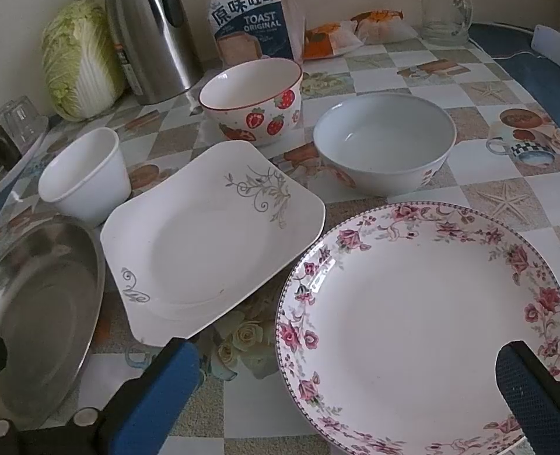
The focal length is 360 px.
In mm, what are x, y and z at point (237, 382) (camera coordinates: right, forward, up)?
(-31, 219, -101)

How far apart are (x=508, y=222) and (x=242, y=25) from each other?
434 mm

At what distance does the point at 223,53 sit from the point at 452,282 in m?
0.463

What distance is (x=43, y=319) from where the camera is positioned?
29.6 cm

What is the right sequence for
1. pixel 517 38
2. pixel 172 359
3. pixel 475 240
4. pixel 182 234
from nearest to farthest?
pixel 172 359 → pixel 475 240 → pixel 182 234 → pixel 517 38

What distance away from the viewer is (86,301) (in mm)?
296

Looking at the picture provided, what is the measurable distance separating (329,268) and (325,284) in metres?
0.012

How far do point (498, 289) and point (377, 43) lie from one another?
1.498 feet

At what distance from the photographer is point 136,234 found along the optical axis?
1.025ft

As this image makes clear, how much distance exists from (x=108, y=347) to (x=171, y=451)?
104 millimetres

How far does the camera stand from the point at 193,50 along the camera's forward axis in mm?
532

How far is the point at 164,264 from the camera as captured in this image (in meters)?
0.294

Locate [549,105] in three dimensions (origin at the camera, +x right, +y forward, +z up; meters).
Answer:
(0.322, 0.329, 0.156)

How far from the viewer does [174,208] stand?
0.331 metres

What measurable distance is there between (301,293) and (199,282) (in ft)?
0.294

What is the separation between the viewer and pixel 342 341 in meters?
0.214

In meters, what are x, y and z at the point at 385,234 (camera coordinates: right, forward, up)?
(0.075, 0.249, -0.005)

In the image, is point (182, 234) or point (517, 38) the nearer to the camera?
point (182, 234)

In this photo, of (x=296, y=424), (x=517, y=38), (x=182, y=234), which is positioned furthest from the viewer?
(x=517, y=38)

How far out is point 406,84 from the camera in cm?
40.6

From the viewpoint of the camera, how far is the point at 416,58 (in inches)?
17.92

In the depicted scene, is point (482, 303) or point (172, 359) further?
point (482, 303)

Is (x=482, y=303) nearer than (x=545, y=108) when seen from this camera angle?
Yes
